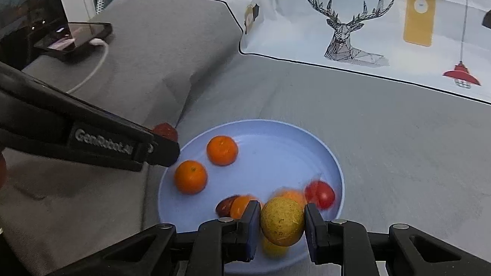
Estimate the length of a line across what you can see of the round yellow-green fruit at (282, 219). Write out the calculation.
Real size: about 2.4 cm
Edge pixels: (282, 196), (282, 247)
Apparent size = 247 - 196 = 51 px
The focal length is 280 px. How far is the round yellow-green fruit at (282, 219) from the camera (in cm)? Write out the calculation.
Distance = focal length * real size / apparent size = 280 * 2.4 / 51 = 13.2 cm
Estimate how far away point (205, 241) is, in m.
0.082
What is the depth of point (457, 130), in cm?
35.8
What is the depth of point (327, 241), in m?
0.096
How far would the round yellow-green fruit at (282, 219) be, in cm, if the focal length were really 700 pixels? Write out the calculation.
Distance = focal length * real size / apparent size = 700 * 2.4 / 51 = 32.9 cm
